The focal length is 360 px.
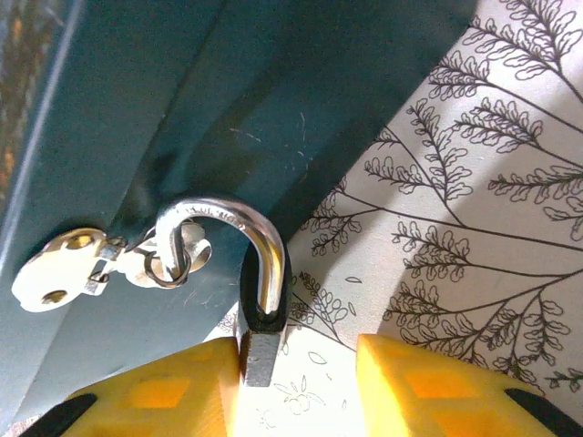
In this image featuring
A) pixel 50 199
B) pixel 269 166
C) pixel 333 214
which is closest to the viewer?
pixel 50 199

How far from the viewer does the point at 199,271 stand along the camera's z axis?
9.3 cm

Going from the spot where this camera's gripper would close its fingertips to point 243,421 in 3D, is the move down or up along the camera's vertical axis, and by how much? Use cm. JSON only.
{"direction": "down", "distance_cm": 3.6}

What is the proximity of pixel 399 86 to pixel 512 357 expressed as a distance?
0.065 metres

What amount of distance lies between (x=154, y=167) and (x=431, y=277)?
6.6 centimetres

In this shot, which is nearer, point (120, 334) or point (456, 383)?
point (456, 383)

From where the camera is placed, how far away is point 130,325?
94mm

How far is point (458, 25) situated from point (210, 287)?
0.092m

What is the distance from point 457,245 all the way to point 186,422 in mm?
66

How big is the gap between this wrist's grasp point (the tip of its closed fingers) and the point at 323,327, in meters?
0.014

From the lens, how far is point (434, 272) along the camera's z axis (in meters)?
0.085

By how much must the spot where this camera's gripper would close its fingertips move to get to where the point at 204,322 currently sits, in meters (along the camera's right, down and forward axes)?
(-0.031, 0.000, 0.026)

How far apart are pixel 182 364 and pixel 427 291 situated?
59 mm

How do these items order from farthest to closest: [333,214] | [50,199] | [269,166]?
[333,214], [269,166], [50,199]

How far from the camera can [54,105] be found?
0.152 ft

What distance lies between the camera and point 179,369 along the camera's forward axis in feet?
0.239

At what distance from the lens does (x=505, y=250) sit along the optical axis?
76 mm

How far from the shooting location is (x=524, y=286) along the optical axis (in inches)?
2.89

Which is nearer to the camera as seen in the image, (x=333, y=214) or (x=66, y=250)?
(x=66, y=250)

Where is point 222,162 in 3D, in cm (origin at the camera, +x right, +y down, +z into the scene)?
(-1.4, -1.1, 7.0)

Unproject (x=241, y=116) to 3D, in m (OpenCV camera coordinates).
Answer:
(-0.009, -0.018, 0.064)

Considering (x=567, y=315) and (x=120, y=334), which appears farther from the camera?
(x=120, y=334)

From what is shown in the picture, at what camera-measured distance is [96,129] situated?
0.052m

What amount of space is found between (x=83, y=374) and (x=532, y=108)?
0.432 ft

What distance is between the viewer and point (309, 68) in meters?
0.064

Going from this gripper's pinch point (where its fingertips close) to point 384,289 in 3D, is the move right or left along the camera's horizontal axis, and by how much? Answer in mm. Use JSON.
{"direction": "right", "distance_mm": 23}

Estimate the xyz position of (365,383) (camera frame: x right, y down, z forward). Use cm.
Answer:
(1.7, 3.8, 8.2)
